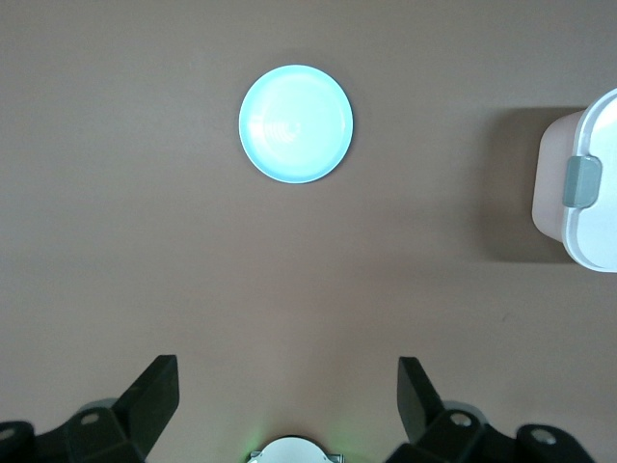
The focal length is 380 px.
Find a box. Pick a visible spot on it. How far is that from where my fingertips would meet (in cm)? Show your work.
Where the fingertips would meet: at (288, 376), depth ≈ 16.4 cm
Box: at (588, 184), depth ≈ 46.8 cm
Forward = object depth - fingertip depth = 46.8 - 16.4 = 30.4 cm
Right of the fingertips ≈ 36.1 cm
Down from the fingertips ≈ -12.7 cm
Distance = √(forward² + right² + down²) = √(30.4² + 36.1² + (-12.7)²) = 48.9 cm
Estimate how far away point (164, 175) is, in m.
0.646
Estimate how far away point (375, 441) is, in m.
0.728
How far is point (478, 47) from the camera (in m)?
0.585
